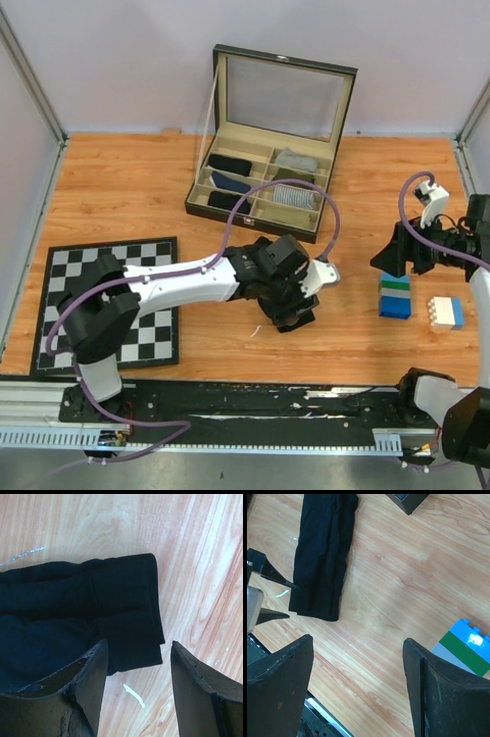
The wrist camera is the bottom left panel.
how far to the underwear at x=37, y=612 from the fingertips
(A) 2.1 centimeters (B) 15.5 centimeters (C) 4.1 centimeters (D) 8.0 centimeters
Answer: D
